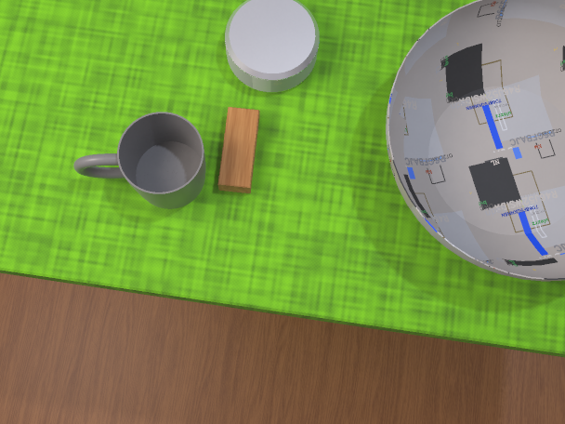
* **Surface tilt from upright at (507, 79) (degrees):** 55
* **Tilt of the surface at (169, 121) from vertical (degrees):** 2
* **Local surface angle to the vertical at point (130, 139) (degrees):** 2
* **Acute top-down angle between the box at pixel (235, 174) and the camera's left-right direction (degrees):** 84
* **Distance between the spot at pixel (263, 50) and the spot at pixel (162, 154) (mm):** 129
